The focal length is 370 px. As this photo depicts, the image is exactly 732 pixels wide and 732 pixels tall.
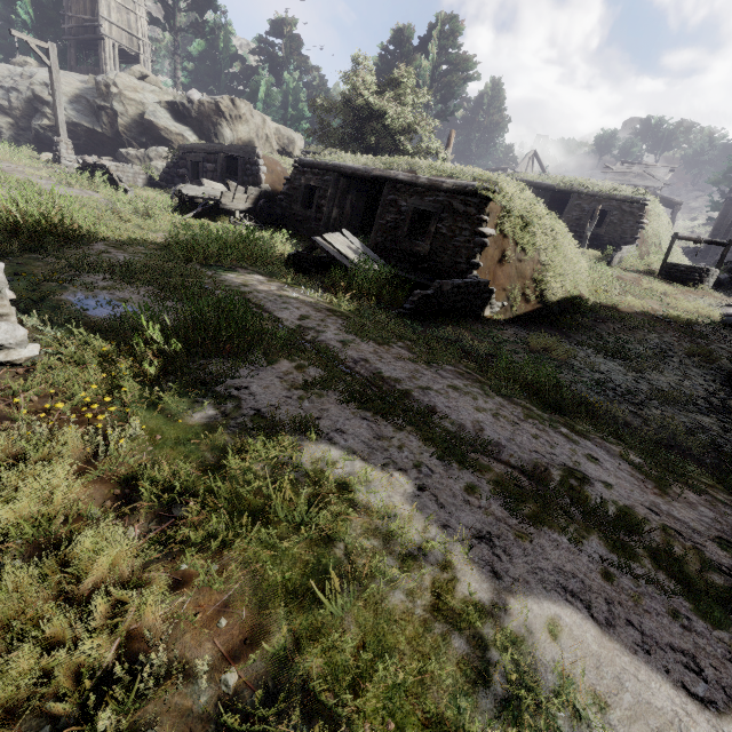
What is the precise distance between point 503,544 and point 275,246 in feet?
30.6

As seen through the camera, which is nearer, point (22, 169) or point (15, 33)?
point (22, 169)

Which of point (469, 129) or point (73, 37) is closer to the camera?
point (73, 37)

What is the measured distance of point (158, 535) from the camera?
2.09 meters

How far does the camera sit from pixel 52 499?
84.3 inches

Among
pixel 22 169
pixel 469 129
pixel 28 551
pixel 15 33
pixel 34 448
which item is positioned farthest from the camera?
pixel 469 129

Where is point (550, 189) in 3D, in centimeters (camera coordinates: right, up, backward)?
(1058, 1012, -2097)

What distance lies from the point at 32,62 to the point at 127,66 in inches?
850

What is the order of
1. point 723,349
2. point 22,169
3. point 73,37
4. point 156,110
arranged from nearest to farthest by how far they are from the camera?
point 723,349 → point 22,169 → point 156,110 → point 73,37

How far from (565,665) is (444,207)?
9.87 meters

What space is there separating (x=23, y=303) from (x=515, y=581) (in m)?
5.69

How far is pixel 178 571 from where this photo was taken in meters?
2.01

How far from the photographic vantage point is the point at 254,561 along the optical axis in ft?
6.99

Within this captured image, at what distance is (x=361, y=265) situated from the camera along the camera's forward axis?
8445mm

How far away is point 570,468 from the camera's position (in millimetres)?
3668

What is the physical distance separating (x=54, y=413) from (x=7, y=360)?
846mm

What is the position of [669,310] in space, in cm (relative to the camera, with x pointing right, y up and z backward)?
(1025, 187, -1236)

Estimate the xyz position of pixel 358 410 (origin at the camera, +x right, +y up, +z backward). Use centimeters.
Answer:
(-8, -45, -372)

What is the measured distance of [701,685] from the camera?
1.96m

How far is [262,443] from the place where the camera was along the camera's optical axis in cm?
275

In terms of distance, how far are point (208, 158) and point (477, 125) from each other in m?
49.8

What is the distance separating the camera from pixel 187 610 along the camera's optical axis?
1.85m

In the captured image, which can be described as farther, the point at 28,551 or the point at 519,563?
the point at 519,563
